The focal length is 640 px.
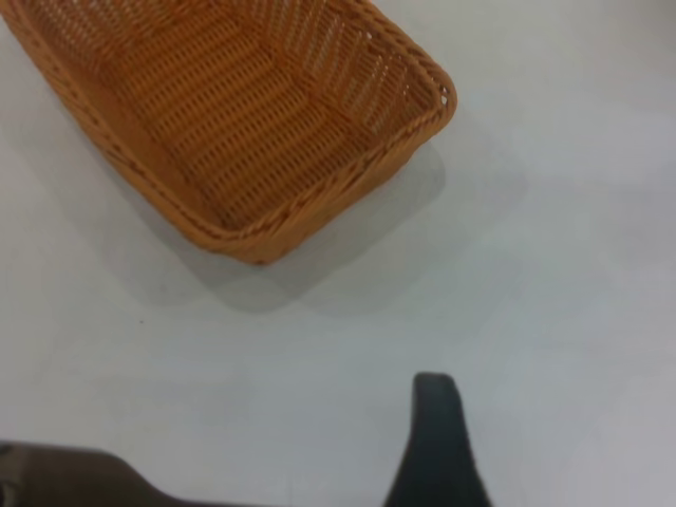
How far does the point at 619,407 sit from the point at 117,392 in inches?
12.68

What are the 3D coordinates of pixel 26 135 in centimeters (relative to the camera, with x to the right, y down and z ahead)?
(-23.2, -9.3, 49.3)

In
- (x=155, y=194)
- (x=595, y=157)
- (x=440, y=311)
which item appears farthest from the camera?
(x=595, y=157)

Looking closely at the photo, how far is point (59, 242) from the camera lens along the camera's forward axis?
0.458m

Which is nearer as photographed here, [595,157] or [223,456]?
[223,456]

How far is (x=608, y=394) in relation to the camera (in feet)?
1.376

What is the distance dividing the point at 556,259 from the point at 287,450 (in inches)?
9.01

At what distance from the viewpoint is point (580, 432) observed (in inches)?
16.11

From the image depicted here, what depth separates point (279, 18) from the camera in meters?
0.508

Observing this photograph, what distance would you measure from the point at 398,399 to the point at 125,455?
17.4 cm

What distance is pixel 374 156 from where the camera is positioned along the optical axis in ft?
1.259

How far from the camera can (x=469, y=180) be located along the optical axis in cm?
48.5

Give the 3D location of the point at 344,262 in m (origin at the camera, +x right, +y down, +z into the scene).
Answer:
(0.009, 0.003, 0.455)

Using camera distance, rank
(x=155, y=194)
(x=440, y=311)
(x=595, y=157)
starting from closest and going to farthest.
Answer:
(x=155, y=194), (x=440, y=311), (x=595, y=157)

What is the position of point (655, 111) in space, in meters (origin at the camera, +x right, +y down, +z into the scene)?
(0.255, -0.117, 0.513)

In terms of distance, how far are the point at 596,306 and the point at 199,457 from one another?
0.925 ft

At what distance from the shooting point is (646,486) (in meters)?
0.397

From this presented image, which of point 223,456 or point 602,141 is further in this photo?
point 602,141

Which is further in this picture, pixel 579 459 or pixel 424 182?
pixel 424 182

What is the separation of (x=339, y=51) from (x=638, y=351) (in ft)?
0.971

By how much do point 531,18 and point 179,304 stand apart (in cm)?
37.9

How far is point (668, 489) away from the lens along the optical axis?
396 millimetres

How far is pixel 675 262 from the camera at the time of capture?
45.9 centimetres
